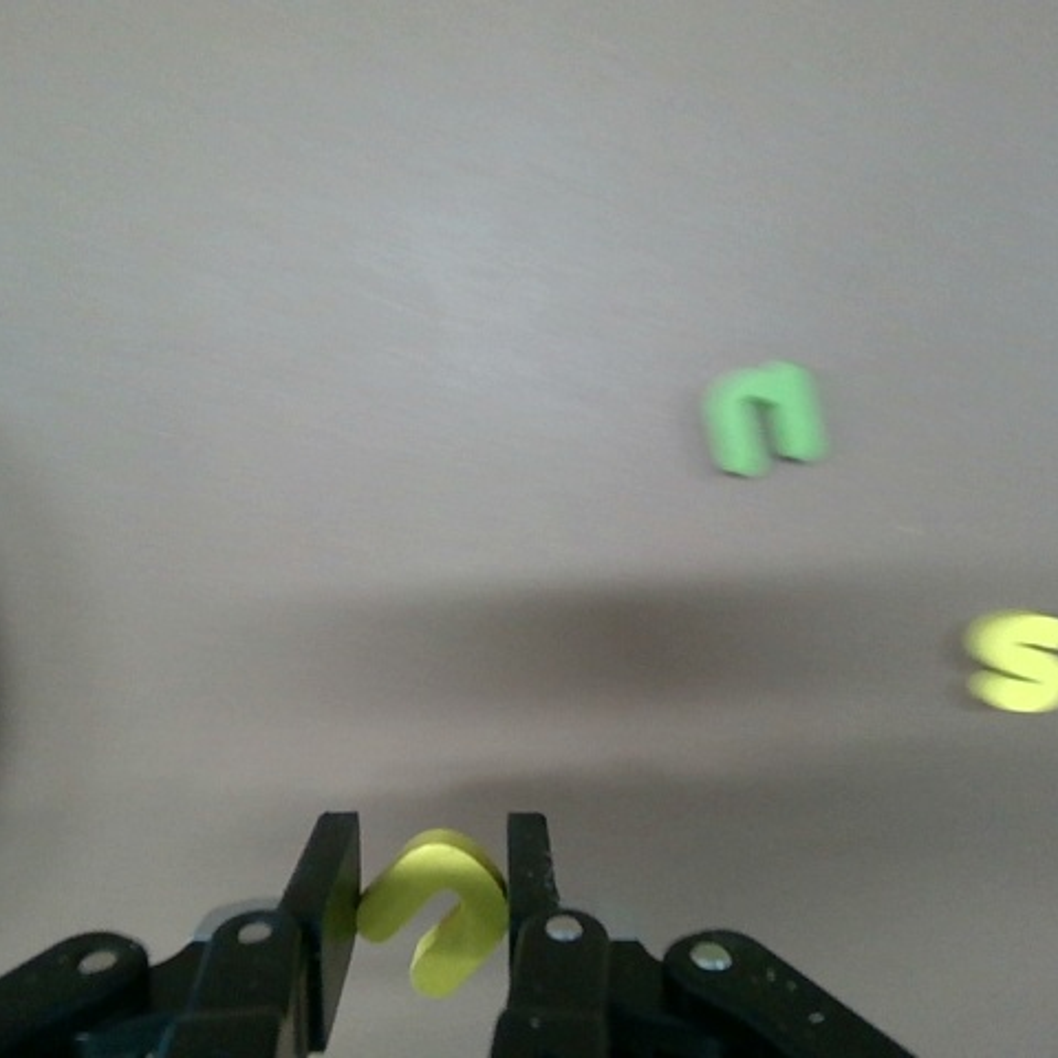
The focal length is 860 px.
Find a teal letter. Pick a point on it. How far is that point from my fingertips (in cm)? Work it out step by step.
Where the fingertips would meet: pixel (429, 861), depth: about 16.4 cm
Teal letter: pixel (781, 391), depth: about 20.7 cm
Ahead = object depth - fingertip depth = 20.7 - 16.4 = 4.3 cm
Right of the fingertips: about 8.3 cm
Down from the fingertips: about -9.8 cm
Total distance = sqrt(ahead^2 + right^2 + down^2) = sqrt(4.3^2 + 8.3^2 + (-9.8)^2) = 13.5 cm
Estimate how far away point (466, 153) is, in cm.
21.4
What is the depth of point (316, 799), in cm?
23.3
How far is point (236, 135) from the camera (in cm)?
21.8
